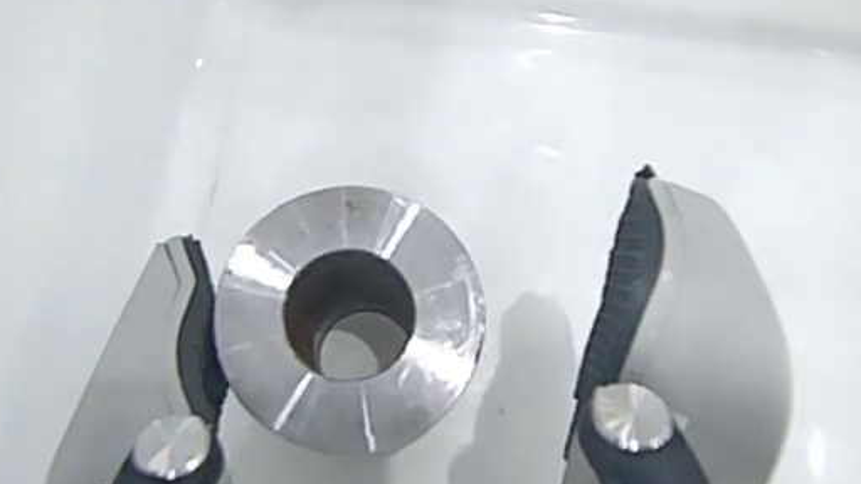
The metal bushing at 401,326 is approximately 3.7 cm in width.
Measured from the camera, the metal bushing at 401,326 is 12.0 cm away.
